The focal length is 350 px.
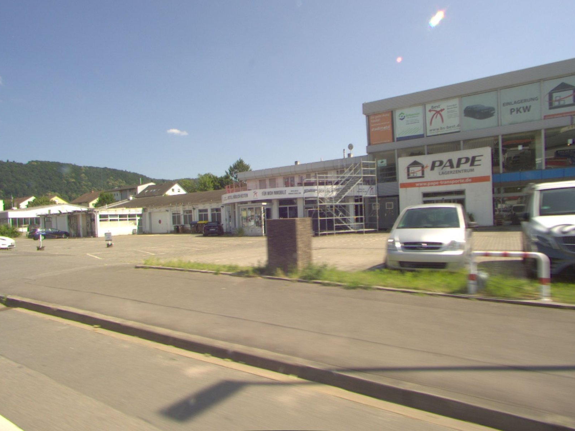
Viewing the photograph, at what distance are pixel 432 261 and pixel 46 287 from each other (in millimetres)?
8211

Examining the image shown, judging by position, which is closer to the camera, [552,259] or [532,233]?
[552,259]

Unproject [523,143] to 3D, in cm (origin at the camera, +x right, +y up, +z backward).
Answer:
(2024, 591, -3060)

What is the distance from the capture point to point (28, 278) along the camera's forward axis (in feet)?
29.6

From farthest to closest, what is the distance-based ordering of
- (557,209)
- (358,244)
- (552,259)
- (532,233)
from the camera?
(358,244) > (557,209) > (532,233) > (552,259)

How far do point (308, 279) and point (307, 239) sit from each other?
1098 millimetres

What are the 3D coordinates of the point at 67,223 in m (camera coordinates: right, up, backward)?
(-31.52, -1.07, -50.05)

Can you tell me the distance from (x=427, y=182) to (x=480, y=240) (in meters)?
11.0

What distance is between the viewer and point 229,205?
3934 centimetres

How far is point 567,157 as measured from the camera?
129 feet

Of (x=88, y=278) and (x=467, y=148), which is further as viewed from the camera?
(x=467, y=148)

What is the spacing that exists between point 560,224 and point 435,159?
22.9 metres

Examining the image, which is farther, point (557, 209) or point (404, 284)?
point (557, 209)

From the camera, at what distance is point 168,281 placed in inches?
296

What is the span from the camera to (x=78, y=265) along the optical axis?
436 inches

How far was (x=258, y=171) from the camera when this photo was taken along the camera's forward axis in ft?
131

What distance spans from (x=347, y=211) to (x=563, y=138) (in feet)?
59.5

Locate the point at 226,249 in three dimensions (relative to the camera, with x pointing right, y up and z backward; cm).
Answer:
(-324, -173, -1874)

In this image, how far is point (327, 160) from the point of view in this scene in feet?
116

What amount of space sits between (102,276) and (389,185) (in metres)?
26.2

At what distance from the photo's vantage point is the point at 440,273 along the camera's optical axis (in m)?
6.45

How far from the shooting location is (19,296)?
23.4ft

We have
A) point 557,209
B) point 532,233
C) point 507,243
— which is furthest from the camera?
point 507,243
